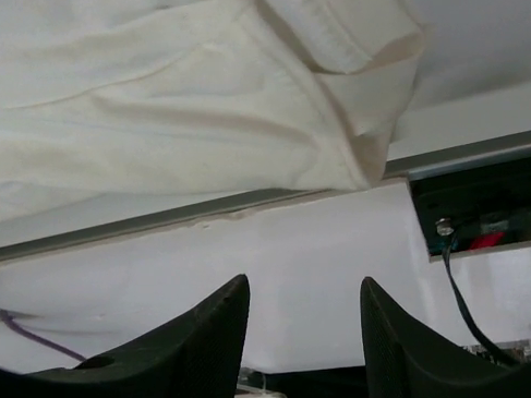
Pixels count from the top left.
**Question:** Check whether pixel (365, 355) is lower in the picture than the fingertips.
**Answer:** Yes.

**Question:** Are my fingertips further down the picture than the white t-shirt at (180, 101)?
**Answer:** Yes.

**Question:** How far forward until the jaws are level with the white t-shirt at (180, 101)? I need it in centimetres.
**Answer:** 8.4 cm ahead.

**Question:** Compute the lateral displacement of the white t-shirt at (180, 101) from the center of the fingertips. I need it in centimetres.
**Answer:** For the white t-shirt at (180, 101): 5.7 cm to the left.

